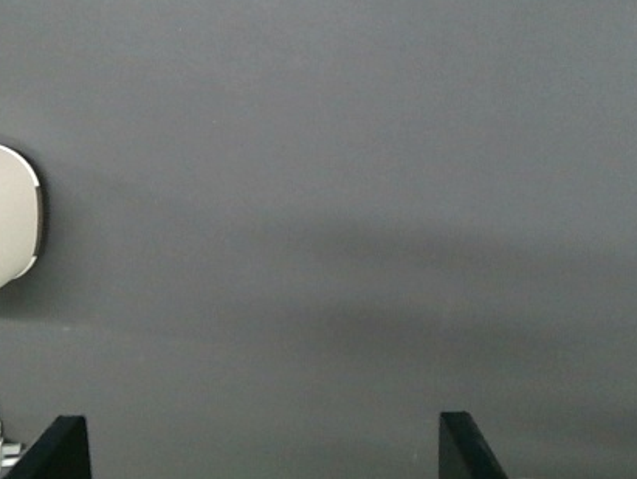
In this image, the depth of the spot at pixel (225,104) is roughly 54.3 cm.
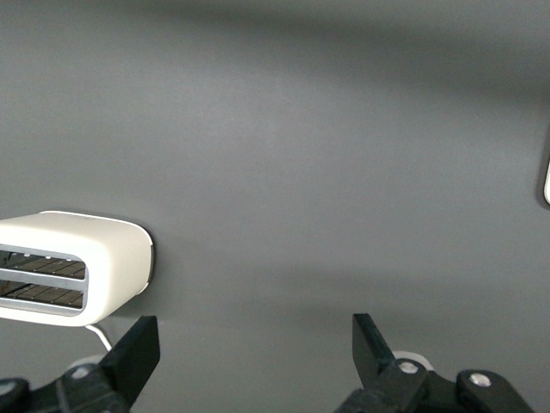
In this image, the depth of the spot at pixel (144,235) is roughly 58.4 cm.
